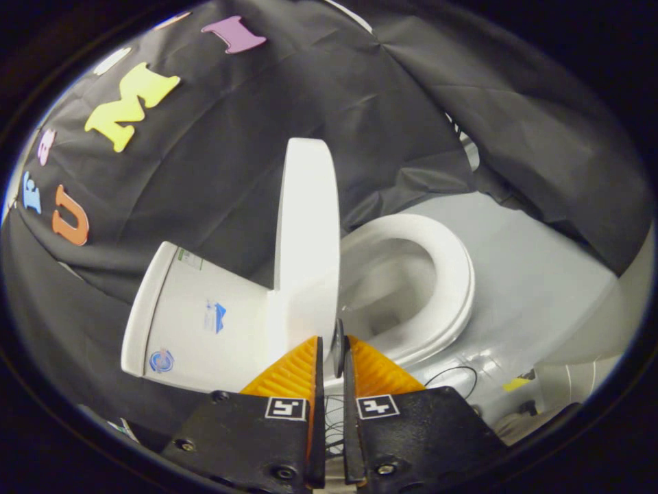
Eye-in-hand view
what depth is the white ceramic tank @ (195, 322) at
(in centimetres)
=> Roughly 36 cm
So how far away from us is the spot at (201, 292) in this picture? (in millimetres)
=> Roughly 427 mm
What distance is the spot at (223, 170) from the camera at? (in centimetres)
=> Roughly 71 cm
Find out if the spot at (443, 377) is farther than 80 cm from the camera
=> No
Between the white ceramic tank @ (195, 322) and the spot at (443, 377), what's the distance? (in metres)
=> Roughly 0.66 m
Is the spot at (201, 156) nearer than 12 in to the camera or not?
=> No
